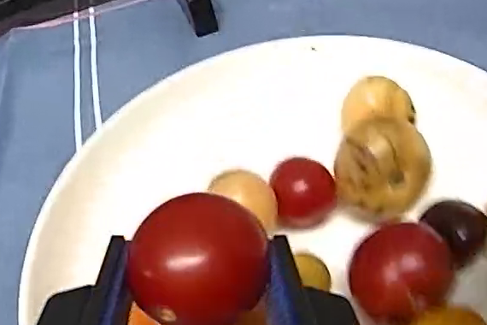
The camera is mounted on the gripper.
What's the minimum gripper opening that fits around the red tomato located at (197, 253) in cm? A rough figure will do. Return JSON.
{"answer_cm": 3}
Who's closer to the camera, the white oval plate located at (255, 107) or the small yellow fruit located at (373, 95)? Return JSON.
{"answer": "small yellow fruit"}
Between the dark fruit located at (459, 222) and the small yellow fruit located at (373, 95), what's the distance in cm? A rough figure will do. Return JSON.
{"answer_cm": 7}
